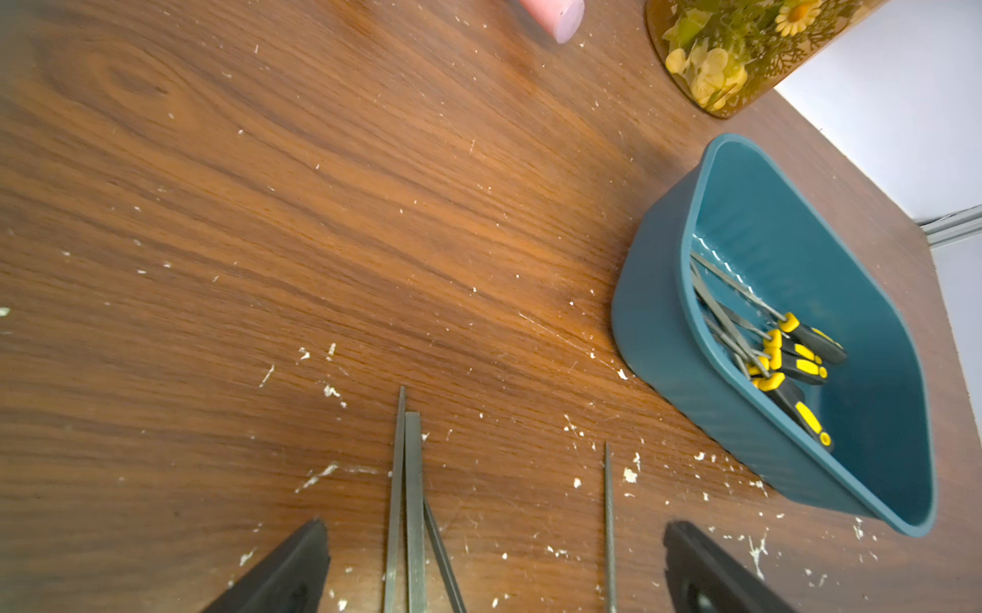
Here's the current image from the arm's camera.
**Question:** how far in front of the tool tip is the teal storage box at x=654, y=319, along the approach
**Answer:** Approx. 102 millimetres.

**Question:** Homework: given the wrist camera view, must the robot's hand move up or down to point directly at the teal storage box at x=654, y=319?
**Answer:** I'd say up.

**Question:** Does the teal storage box at x=654, y=319 lie on the left-hand or right-hand side of the gripper?
**Answer:** Confirmed: right.

